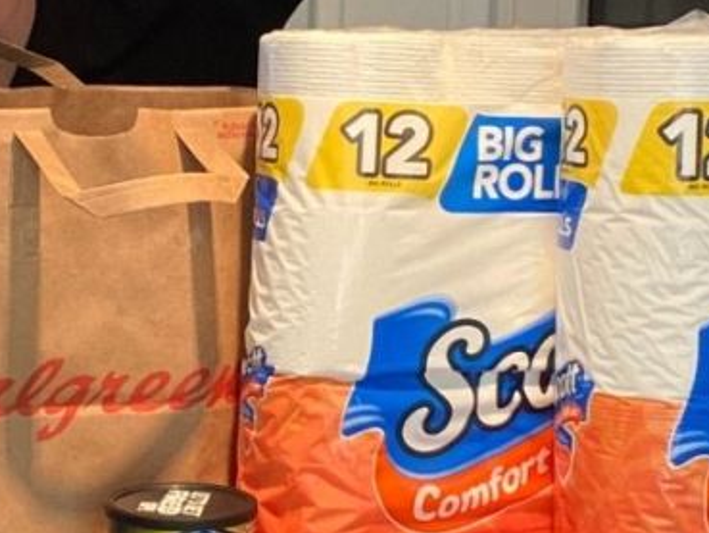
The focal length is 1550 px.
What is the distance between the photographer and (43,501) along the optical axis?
781 millimetres

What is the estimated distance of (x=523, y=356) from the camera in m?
0.79

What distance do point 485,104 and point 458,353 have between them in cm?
12

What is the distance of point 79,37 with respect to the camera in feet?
4.94

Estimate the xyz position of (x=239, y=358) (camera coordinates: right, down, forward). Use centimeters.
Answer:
(-6, 5, 82)

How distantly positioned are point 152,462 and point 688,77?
328 mm

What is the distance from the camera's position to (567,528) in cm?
78

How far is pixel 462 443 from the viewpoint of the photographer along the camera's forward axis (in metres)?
0.78

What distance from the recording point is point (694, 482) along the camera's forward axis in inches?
29.1

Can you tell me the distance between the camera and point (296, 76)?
29.6 inches

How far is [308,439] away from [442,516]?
0.26 feet

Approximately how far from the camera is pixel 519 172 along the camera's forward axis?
0.78 m

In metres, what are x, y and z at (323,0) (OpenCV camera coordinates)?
(-0.06, -0.48, 2.83)

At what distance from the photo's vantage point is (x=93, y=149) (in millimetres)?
773

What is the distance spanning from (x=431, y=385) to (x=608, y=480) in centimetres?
10

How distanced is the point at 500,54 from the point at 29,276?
0.26 m

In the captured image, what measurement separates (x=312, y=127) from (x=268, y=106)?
36 millimetres

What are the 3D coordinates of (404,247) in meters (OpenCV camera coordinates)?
(0.02, -0.01, 0.76)
